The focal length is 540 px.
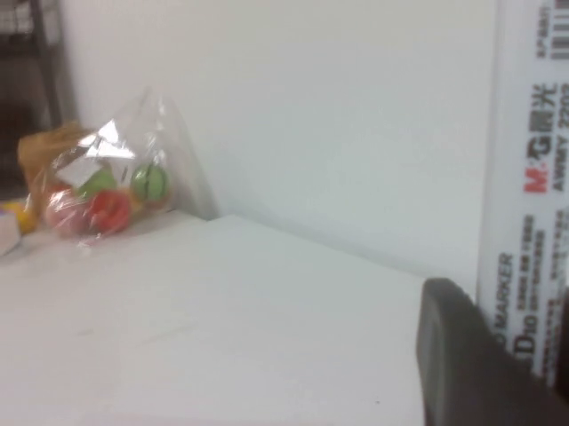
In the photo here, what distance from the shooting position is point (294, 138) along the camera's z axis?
0.796 metres

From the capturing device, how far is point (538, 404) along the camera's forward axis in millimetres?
63

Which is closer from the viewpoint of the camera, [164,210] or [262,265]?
[262,265]

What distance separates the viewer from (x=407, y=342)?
0.547 meters

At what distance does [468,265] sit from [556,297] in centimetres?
56.3

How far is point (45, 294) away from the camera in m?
0.749

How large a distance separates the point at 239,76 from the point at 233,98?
0.042 meters

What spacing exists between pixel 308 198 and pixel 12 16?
1143 millimetres

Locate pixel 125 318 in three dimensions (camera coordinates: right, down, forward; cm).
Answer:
(-18.3, 12.0, 65.2)

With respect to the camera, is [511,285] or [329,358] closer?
[511,285]

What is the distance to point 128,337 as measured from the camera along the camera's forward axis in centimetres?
60.5

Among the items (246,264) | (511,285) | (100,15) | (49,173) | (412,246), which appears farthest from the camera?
(100,15)

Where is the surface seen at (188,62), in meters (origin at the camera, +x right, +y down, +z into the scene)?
(-0.159, -0.280, 0.963)

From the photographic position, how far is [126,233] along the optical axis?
980 mm

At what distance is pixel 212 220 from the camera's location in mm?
1005

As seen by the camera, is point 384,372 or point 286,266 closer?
point 384,372

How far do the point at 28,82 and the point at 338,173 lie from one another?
1241mm

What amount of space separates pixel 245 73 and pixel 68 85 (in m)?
0.809

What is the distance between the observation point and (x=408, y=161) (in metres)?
0.649

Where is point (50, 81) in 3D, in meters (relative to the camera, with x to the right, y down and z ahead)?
(-0.623, -0.380, 1.487)

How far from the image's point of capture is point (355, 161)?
71.6 cm

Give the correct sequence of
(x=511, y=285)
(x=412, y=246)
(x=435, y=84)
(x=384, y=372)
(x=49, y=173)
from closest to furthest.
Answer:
(x=511, y=285) < (x=384, y=372) < (x=435, y=84) < (x=412, y=246) < (x=49, y=173)

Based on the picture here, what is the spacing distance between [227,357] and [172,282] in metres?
0.220
